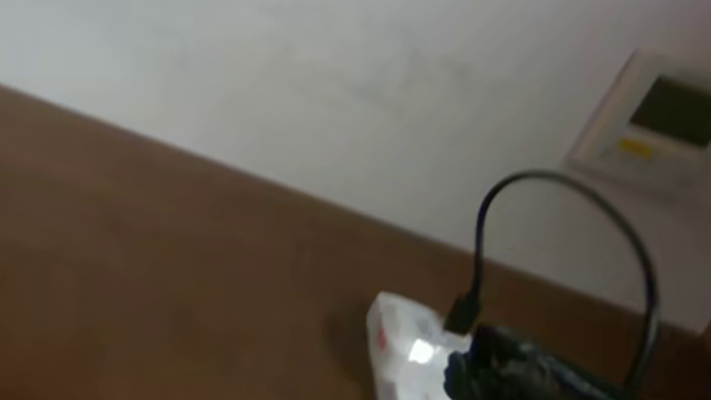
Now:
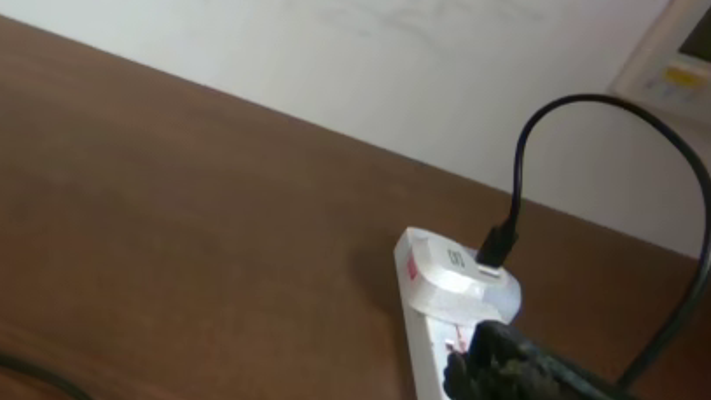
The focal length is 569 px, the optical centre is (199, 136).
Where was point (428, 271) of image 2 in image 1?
[398, 340]
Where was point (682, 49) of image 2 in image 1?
[632, 120]
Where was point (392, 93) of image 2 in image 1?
[364, 159]
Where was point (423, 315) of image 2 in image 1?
[394, 385]
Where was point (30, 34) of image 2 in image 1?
[13, 99]
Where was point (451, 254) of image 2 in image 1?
[419, 323]
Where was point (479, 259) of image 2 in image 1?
[446, 327]
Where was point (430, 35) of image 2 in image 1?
[399, 105]
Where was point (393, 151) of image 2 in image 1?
[367, 215]
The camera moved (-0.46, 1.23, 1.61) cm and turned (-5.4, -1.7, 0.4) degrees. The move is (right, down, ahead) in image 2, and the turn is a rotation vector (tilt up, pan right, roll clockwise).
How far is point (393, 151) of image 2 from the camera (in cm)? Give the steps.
Same point in image 1: (367, 215)
Lens distortion: small
With the camera's turn undone = (367, 215) rotated by (5.4, 1.7, -0.4) degrees = (384, 160)
Parallax in x = 384 - 393 = -9 px, too small to triangulate
Depth ~ 63.4 cm
